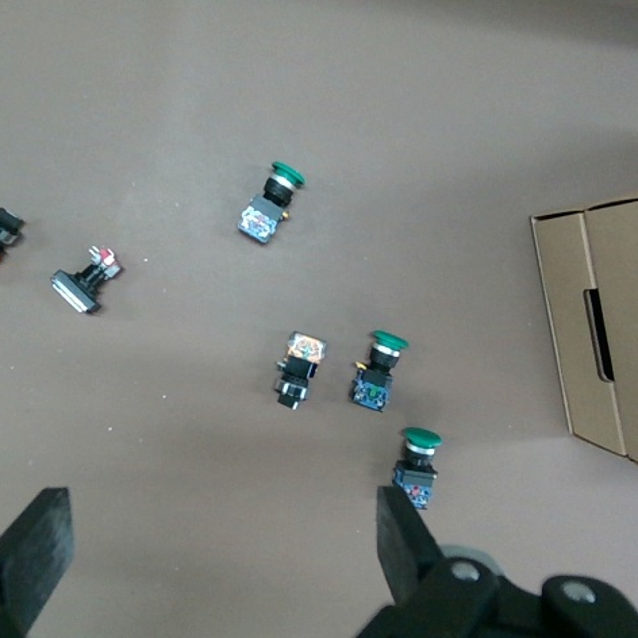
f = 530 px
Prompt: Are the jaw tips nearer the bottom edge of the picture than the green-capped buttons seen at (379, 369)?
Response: yes

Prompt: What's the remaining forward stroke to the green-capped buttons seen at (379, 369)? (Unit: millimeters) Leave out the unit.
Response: 370

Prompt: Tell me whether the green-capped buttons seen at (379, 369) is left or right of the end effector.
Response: right

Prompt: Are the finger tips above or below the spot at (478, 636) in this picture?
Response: above

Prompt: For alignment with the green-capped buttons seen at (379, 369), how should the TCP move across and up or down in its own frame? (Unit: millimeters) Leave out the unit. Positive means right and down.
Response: 138, 39

